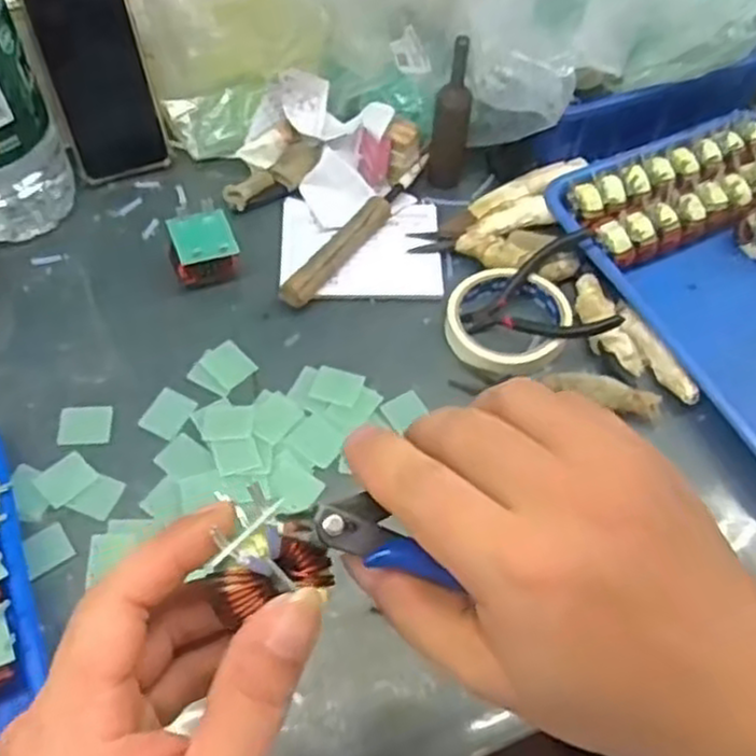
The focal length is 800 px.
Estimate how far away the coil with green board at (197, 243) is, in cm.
62.9
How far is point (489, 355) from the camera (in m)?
0.607
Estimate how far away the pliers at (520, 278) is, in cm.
61.5
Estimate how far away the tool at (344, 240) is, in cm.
65.3
